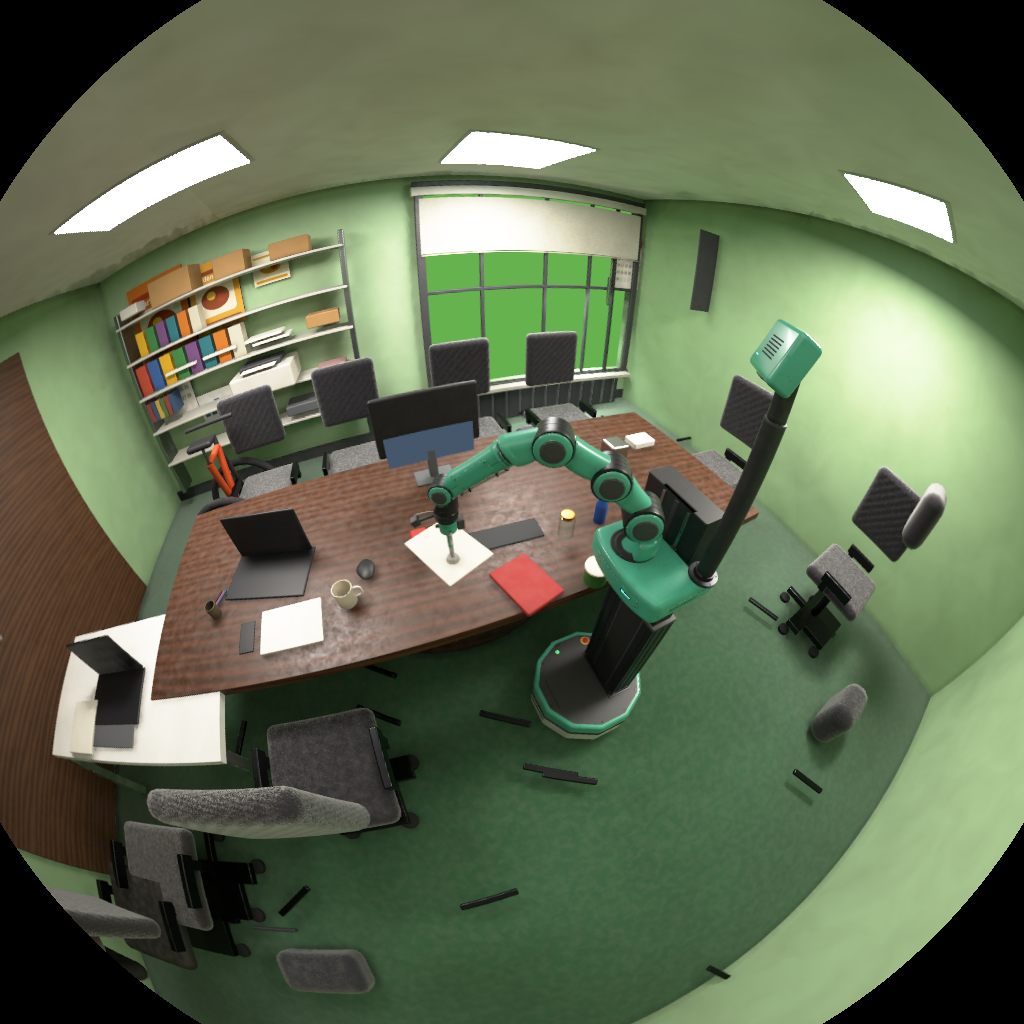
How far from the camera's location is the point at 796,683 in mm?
1676

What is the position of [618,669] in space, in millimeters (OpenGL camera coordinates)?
(464, -686, -1426)

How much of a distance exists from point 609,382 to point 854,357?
3.024 m

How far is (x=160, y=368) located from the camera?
2.012 meters

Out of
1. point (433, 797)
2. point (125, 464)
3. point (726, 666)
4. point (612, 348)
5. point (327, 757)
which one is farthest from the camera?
point (612, 348)

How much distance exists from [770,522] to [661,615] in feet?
9.564

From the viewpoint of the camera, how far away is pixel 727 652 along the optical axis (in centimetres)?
192.8

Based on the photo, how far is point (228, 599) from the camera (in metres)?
1.296

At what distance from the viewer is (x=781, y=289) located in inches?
81.62

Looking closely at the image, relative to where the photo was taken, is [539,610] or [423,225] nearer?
[539,610]

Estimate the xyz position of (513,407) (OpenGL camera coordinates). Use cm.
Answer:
(1.7, 121.2, -407.0)

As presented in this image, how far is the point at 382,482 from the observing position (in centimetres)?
196.9

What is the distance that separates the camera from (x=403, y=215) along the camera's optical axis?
7.959 ft

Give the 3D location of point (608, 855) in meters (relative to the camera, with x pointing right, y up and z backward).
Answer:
(0.457, -1.627, -1.114)

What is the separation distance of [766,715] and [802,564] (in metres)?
1.548

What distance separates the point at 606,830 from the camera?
3.997ft

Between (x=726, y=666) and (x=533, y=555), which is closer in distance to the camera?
(x=533, y=555)

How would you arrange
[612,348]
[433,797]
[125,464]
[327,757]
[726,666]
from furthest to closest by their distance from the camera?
[612,348], [125,464], [726,666], [433,797], [327,757]

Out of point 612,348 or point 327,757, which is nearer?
point 327,757

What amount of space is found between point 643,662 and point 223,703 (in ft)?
5.781

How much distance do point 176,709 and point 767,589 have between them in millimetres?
3668

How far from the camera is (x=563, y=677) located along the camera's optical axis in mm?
1647

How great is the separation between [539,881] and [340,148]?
4.014 metres
